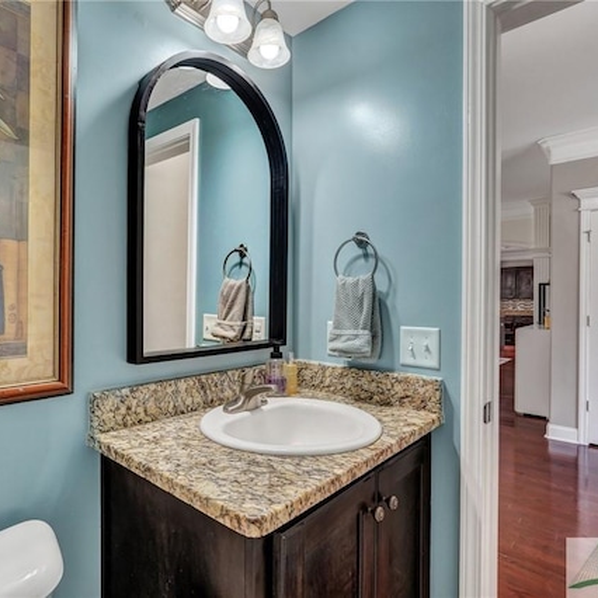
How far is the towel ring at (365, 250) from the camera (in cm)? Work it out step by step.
Opposite edges: (332, 259), (379, 259)
True span ≈ 15.8 cm
Span in pixels = 379 − 332 = 47 px
Focal length ≈ 430 px
Depth = focal length × true span / span in pixels = 430 × 15.8 / 47 = 144.6 cm
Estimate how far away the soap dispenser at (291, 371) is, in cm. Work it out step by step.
Opposite edges: (290, 351), (292, 395)
True span ≈ 15.5 cm
Span in pixels = √((292 − 290)² + (395 − 351)²) = 44 px
Depth = focal length × true span / span in pixels = 430 × 15.5 / 44 = 151.5 cm
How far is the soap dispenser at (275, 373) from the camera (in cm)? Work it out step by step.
Opposite edges: (276, 346), (276, 394)
True span ≈ 16.4 cm
Span in pixels = 394 − 346 = 48 px
Depth = focal length × true span / span in pixels = 430 × 16.4 / 48 = 146.9 cm
